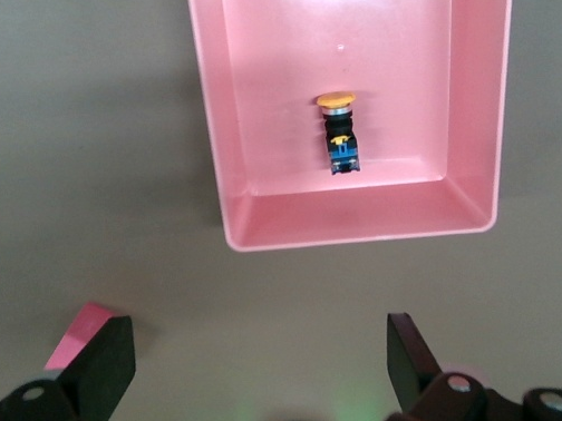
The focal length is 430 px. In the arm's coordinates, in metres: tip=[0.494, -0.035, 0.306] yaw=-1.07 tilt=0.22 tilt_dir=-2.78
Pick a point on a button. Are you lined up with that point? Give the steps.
Button: at (340, 131)
Spot straight below the gripper: (284, 126)
Offset right in the image ≈ 0.056 m
Offset up in the image ≈ 0.002 m
Image right, in the arm's axes = (cos(yaw), sin(yaw)) = (cos(-1.07), sin(-1.07)) = (0.480, -0.877)
Image up, in the arm's axes = (-sin(yaw), cos(yaw)) = (0.877, 0.480)
Move = offset right × image right + offset up × image up = 0.056 × (0.480, -0.877) + 0.002 × (0.877, 0.480) = (0.029, -0.048) m
Target = tip + move = (0.494, -0.035) + (0.029, -0.048) = (0.523, -0.083) m
Length of the move = √(0.029² + (-0.048)²) = 0.056 m
Lined up (within 0.02 m)? 0.056 ≥ 0.02, so no
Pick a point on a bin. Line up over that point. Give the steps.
Bin: at (210, 96)
Spot straight below the gripper: (284, 126)
Offset right in the image ≈ -0.057 m
Offset up in the image ≈ 0.048 m
Image right, in the arm's axes = (cos(yaw), sin(yaw)) = (cos(-1.07), sin(-1.07)) = (0.480, -0.877)
Image up, in the arm's axes = (-sin(yaw), cos(yaw)) = (0.877, 0.480)
Move = offset right × image right + offset up × image up = -0.057 × (0.480, -0.877) + 0.048 × (0.877, 0.480) = (0.015, 0.073) m
Target = tip + move = (0.494, -0.035) + (0.015, 0.073) = (0.509, 0.038) m
Length of the move = √(0.015² + 0.073²) = 0.075 m
Lined up before the move (within 0.02 m)? 0.075 ≥ 0.02, so no
